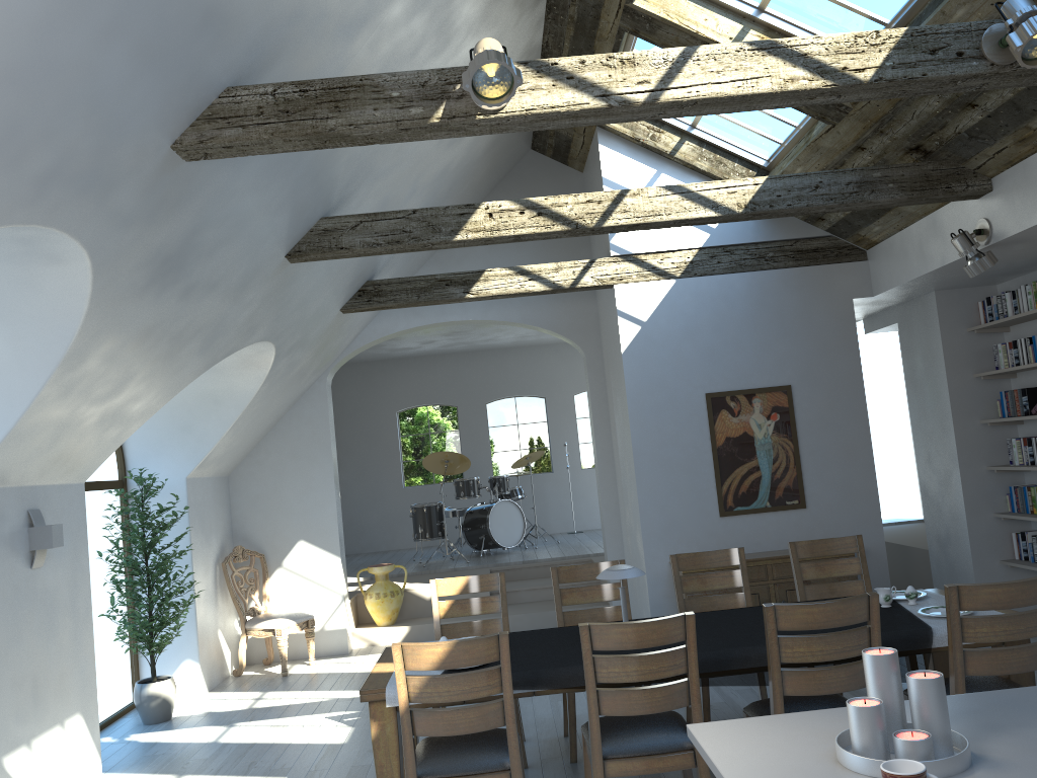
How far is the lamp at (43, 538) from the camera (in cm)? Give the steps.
Endpoints: (35, 508), (38, 568)
Real size ≈ 33.3 cm
Apparent size = √((38 - 35)² + (568 - 508)²) = 60 px
Focal length ≈ 900 px
Depth = focal length · real size / apparent size = 900 · 33.3 / 60 = 499.5 cm
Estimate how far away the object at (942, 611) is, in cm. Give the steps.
Endpoints: (917, 612), (974, 612)
Real size ≈ 27.3 cm
Apparent size = 974 - 917 = 57 px
Depth = focal length · real size / apparent size = 900 · 27.3 / 57 = 431.1 cm
